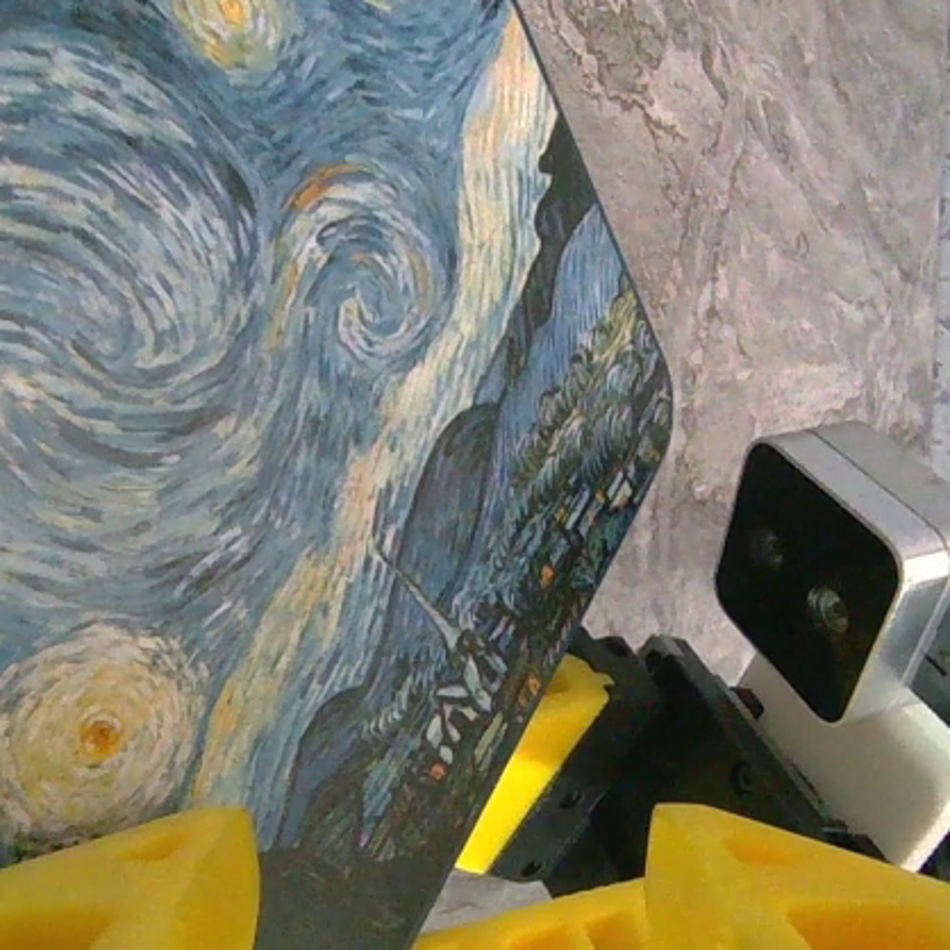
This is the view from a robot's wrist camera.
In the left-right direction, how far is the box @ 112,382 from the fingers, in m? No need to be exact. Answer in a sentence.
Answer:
My estimate is 0.03 m left.
